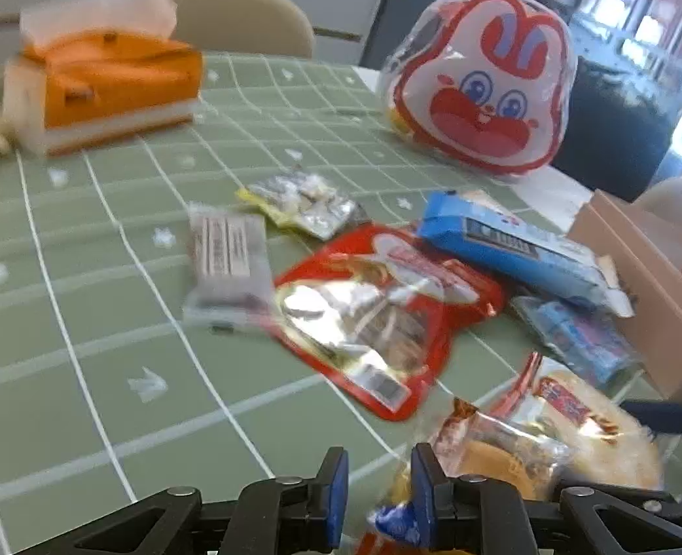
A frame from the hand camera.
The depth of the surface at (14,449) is 14 cm.
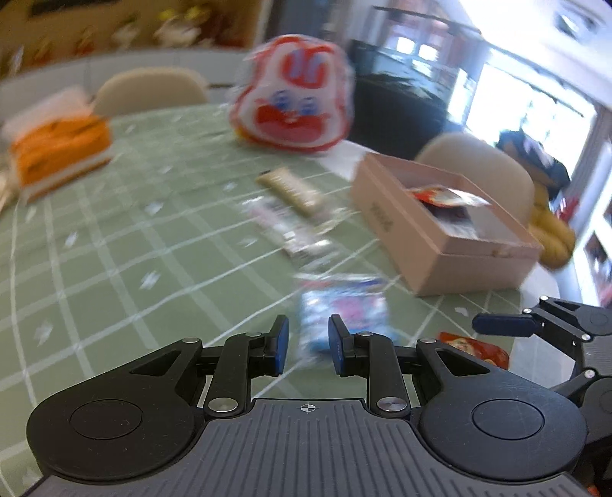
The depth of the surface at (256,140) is 45 cm.
